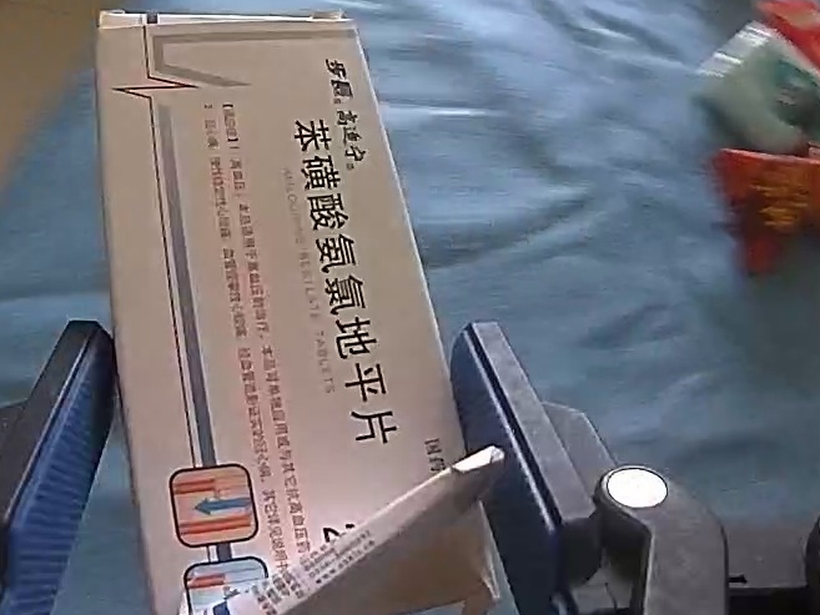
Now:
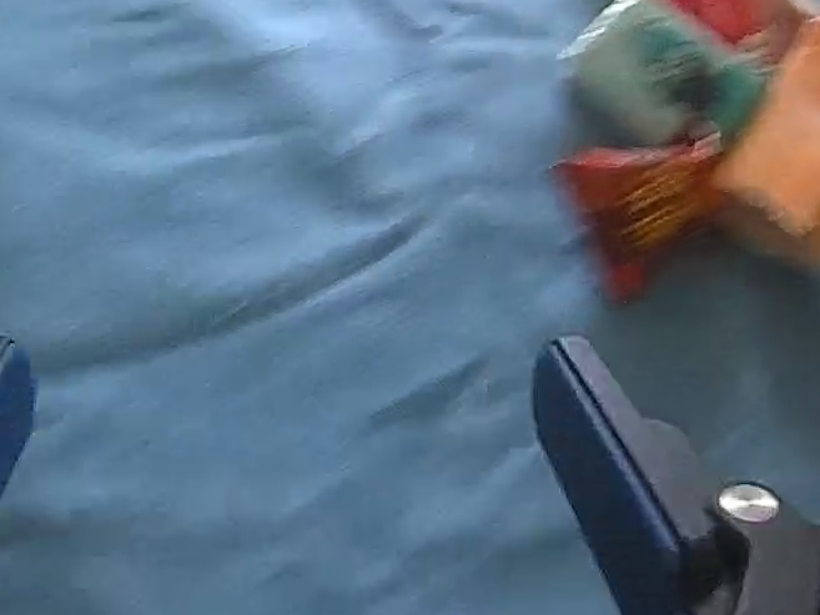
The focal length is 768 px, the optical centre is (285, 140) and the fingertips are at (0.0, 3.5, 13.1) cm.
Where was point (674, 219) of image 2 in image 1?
[797, 211]
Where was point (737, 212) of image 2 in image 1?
out of view
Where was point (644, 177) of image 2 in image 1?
[775, 176]
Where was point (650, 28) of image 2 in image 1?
[780, 59]
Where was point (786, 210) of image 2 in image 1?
out of view
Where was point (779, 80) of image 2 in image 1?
out of view
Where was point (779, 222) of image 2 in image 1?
out of view
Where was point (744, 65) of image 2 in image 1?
out of view
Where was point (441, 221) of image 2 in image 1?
[618, 193]
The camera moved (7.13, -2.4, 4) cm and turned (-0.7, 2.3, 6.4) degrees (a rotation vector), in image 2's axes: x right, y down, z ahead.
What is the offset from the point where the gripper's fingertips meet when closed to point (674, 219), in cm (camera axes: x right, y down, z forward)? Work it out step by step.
Same point in image 1: (797, 211)
Lens distortion: too large to triangulate
Estimated depth ≈ 23.4 cm
Right of the camera ≈ 13.1 cm
Down from the camera ≈ 2.6 cm
From the fingertips = (right, down, depth) − fingertips = (13.1, 2.6, 23.4) − (0.0, 3.5, 13.1) = (13.1, -0.9, 10.3) cm
Between the fingers? no
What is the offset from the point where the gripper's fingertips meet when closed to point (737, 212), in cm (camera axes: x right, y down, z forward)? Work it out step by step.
Same point in image 1: out of view, so can't triangulate
Estimated depth ≈ 24.8 cm
Right of the camera ≈ 16.7 cm
Down from the camera ≈ 2.7 cm
From the fingertips = (right, down, depth) − fingertips = (16.7, 2.7, 24.8) − (0.0, 3.5, 13.1) = (16.7, -0.8, 11.7) cm
Between the fingers? no
